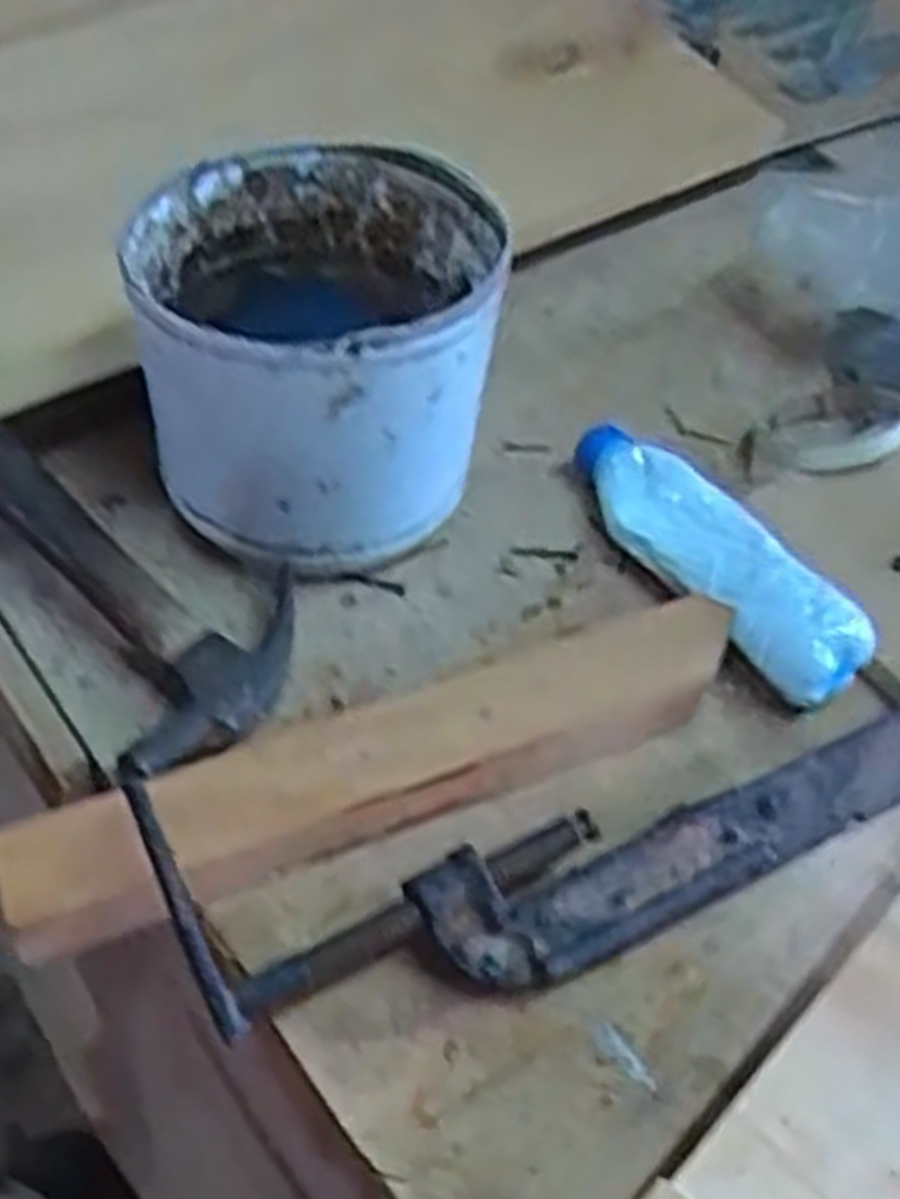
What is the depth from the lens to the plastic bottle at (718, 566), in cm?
66.2
